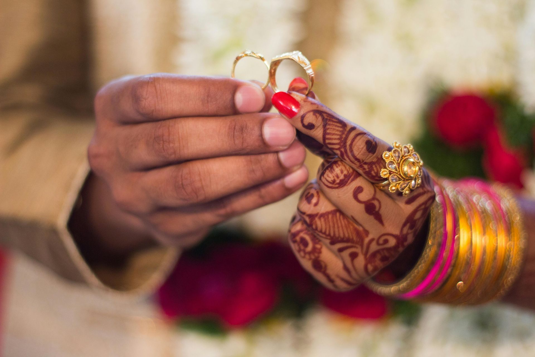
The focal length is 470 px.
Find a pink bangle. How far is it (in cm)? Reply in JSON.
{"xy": [441, 255], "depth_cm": 23.5}
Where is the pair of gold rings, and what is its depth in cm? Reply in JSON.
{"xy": [275, 66], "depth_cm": 22.5}
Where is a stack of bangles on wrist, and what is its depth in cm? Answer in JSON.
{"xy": [465, 246], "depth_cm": 24.0}
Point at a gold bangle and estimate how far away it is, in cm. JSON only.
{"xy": [461, 252], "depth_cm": 23.9}
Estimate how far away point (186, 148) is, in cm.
21.1
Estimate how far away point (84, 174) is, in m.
0.301
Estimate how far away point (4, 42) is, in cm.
33.4
